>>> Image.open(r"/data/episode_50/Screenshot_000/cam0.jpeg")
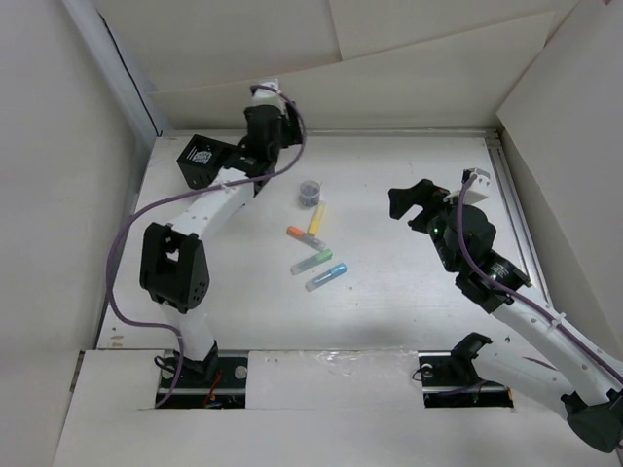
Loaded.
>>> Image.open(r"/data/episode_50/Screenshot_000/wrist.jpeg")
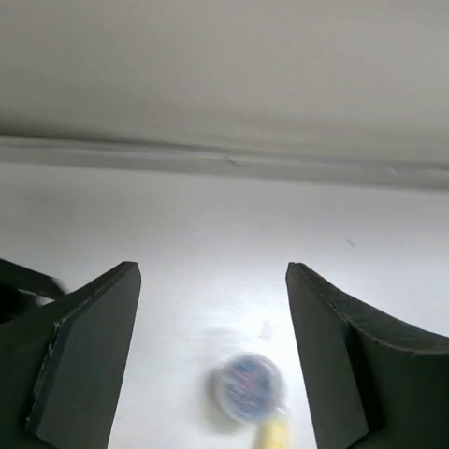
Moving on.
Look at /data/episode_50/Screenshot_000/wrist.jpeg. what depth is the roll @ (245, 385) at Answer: 13.1 in
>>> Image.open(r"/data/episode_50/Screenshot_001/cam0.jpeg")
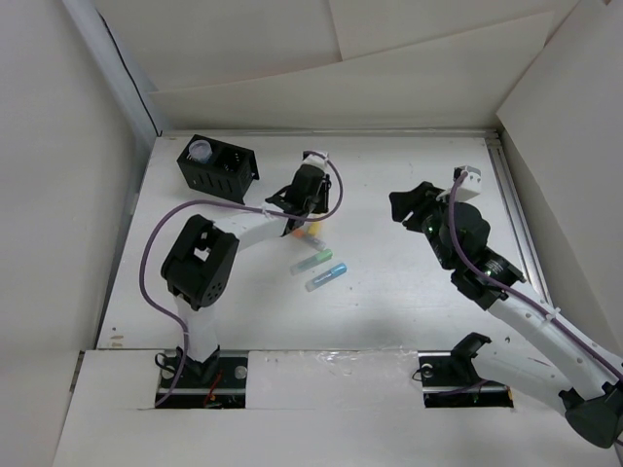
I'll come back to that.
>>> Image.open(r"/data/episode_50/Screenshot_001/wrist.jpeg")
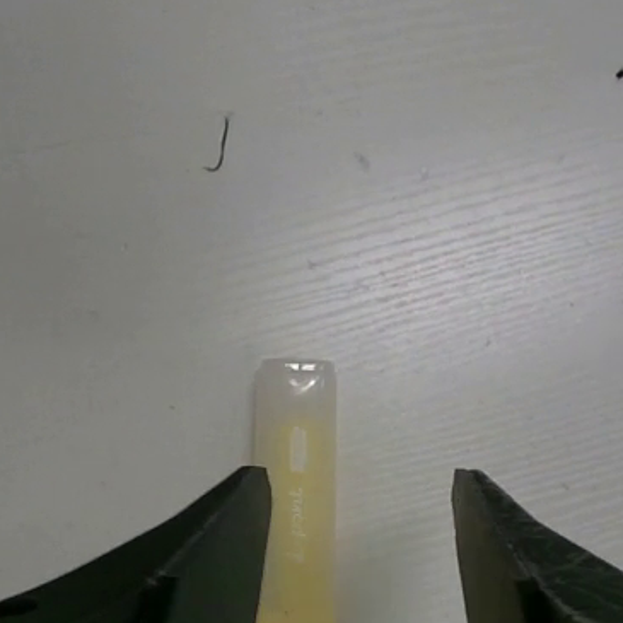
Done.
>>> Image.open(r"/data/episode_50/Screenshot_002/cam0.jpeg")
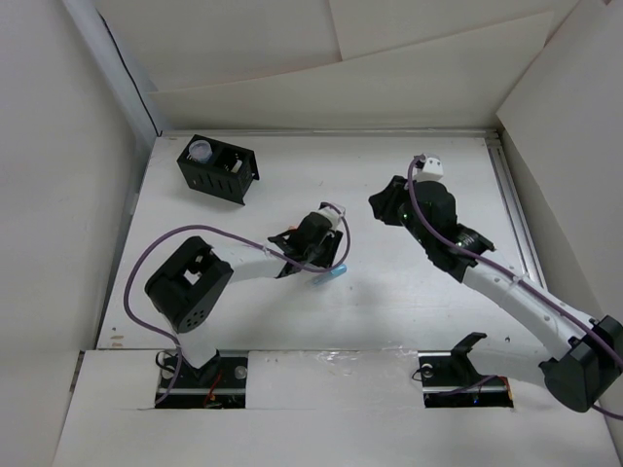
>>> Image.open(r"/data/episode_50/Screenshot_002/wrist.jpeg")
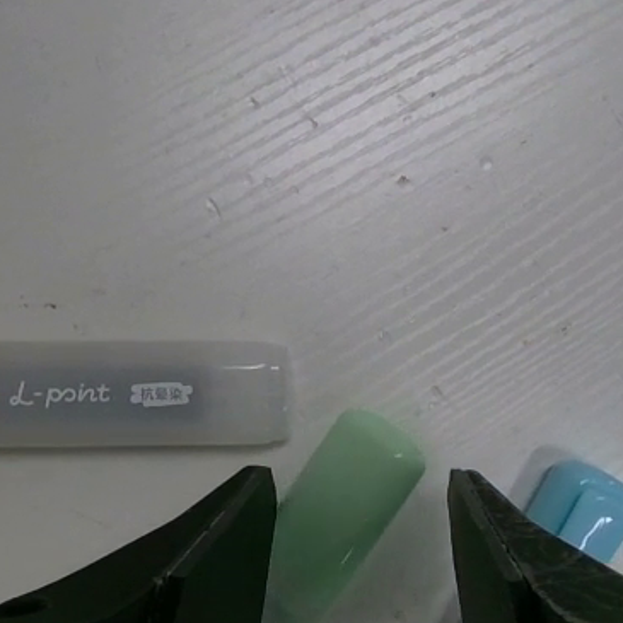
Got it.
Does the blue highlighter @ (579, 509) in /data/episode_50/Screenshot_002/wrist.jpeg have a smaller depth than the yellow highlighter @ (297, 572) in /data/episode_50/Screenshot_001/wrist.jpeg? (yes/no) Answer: Yes
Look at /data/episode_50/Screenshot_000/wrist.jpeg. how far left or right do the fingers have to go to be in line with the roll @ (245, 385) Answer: Right by 0.9 in
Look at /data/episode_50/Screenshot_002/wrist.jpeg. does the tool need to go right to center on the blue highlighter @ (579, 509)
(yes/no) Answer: Yes
